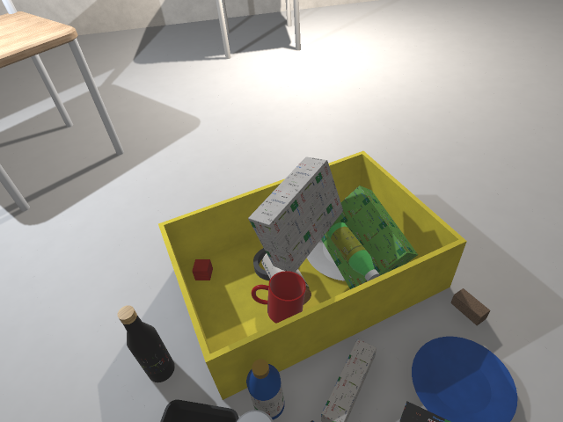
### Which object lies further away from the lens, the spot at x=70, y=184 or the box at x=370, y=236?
the spot at x=70, y=184

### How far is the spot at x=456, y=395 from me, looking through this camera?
0.794 m

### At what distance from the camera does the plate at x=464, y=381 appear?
0.811 m

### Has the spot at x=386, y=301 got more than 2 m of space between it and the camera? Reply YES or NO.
NO

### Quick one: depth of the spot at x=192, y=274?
1.069 m

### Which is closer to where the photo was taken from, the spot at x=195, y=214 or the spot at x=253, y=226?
the spot at x=253, y=226

